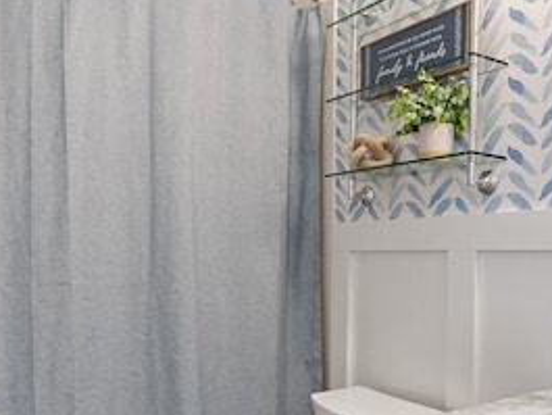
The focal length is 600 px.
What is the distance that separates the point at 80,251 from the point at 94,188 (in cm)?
16

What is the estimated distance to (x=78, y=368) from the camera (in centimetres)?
153

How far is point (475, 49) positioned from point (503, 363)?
2.40ft

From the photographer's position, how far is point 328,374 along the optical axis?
6.13 ft

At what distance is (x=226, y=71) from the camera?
1830mm

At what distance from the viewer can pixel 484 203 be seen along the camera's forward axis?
1371 mm

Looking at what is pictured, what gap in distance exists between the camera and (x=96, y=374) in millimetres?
1553

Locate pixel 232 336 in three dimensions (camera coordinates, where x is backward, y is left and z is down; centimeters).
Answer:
(-176, 12, 39)

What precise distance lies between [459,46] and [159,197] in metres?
0.87

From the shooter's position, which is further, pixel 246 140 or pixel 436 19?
pixel 246 140

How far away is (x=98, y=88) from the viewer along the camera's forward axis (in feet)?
5.33

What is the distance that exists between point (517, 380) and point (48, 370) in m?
1.11

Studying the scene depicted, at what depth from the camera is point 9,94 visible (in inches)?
60.6

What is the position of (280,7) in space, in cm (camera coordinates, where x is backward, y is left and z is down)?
(-193, -2, -61)

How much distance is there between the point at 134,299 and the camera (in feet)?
5.35

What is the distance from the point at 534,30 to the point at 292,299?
1034 mm

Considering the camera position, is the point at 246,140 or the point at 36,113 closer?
the point at 36,113

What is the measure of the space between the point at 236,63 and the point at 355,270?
71 cm

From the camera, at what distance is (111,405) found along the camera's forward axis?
156 centimetres

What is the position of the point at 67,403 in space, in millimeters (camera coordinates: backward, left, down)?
(-1507, 507, 489)
